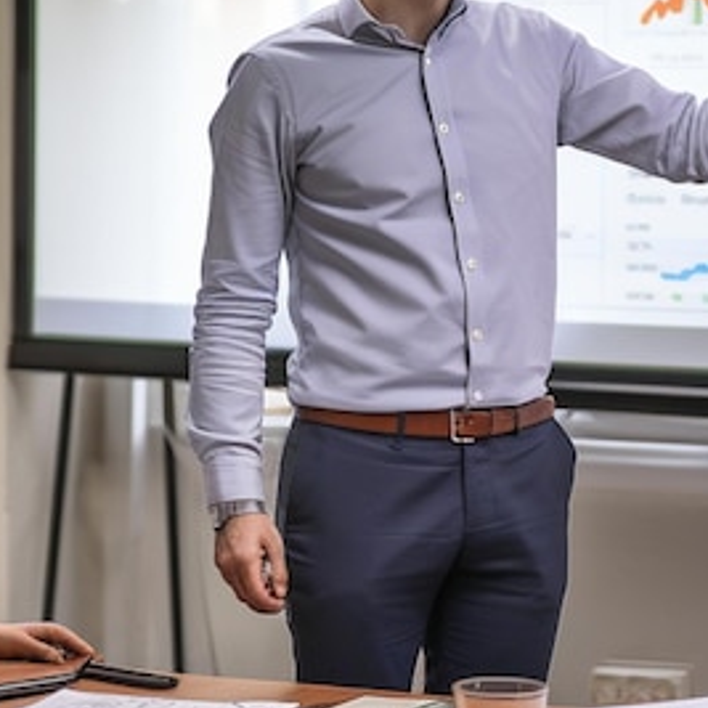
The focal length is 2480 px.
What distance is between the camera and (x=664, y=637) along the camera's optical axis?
4.33 metres

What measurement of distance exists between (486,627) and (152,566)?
1612 mm

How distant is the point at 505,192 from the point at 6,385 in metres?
1.59

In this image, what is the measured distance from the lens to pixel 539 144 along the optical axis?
3.40 m

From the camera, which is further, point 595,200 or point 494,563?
point 595,200

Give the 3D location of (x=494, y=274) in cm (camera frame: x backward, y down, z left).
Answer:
(-331, -11, -19)

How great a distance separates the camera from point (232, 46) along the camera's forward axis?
446cm

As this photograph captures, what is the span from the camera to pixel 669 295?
4090 mm

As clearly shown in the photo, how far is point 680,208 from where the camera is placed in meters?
4.08

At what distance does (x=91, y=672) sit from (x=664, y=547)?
5.81 feet

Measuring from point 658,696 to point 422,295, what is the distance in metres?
1.29

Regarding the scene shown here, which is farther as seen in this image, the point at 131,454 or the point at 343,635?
the point at 131,454

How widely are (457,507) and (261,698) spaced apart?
2.13 ft

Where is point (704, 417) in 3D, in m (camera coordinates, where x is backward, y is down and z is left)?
(-4.06, 0.10, -0.57)

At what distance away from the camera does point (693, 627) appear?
431 centimetres

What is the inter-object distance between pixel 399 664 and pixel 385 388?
0.36 m

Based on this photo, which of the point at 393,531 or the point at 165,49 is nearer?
the point at 393,531

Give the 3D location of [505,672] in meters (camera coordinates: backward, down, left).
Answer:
(-3.28, 0.42, -0.20)

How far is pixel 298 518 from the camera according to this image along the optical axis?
329 cm

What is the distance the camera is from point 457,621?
3298mm

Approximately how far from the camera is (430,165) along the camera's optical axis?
330 cm
